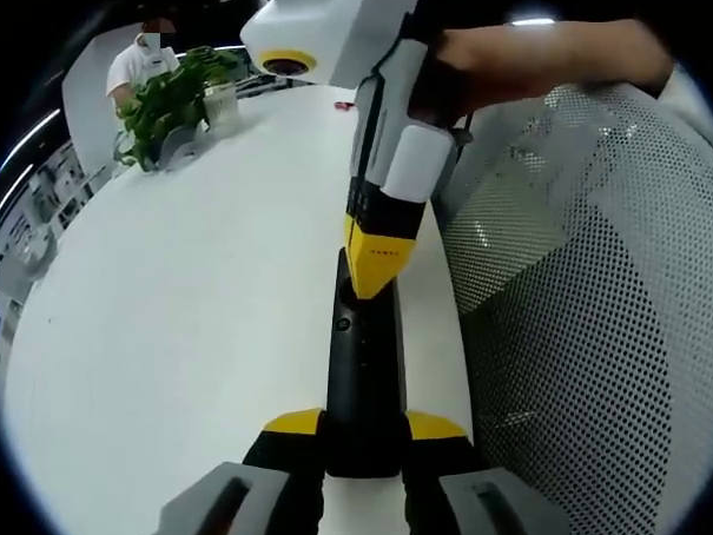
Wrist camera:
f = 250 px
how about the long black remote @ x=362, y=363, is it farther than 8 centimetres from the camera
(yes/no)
yes
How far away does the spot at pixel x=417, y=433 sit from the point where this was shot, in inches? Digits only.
3.0
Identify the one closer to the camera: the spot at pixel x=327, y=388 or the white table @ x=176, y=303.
spot at pixel x=327, y=388
